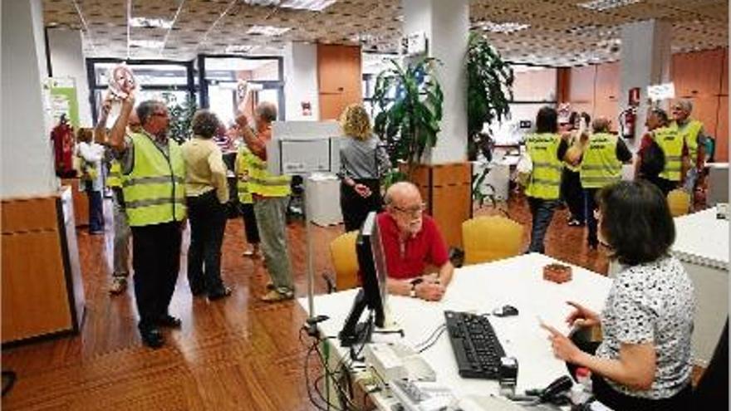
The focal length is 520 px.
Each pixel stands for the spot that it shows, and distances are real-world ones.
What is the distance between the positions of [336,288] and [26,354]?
2.13 m

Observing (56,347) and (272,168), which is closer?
(272,168)

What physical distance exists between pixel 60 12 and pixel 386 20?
4.16 meters

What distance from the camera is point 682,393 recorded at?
4.93ft

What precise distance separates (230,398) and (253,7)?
4.93 m

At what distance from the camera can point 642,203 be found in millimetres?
1456

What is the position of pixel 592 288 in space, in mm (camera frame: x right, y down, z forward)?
(980, 358, 2223)

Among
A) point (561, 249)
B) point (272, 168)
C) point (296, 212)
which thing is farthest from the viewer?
point (296, 212)

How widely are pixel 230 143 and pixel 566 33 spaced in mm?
6072

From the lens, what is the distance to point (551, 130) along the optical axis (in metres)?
4.72

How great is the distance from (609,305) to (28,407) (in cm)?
282

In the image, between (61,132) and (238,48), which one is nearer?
(61,132)

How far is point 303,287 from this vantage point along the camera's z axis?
14.6 ft

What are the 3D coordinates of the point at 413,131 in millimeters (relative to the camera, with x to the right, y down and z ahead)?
(456, -705, 4914)

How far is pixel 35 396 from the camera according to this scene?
2.78m

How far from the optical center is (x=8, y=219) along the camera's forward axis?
130 inches

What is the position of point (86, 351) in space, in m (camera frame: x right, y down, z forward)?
(-1.79, 0.94, 3.30)

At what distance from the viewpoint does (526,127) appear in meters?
10.4

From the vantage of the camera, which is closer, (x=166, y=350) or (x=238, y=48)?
(x=166, y=350)

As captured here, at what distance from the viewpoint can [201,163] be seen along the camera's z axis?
3811 millimetres

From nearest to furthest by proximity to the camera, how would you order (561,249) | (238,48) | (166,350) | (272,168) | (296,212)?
(272,168) < (166,350) < (561,249) < (296,212) < (238,48)

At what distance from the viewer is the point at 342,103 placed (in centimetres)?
929

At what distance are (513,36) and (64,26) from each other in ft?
23.7
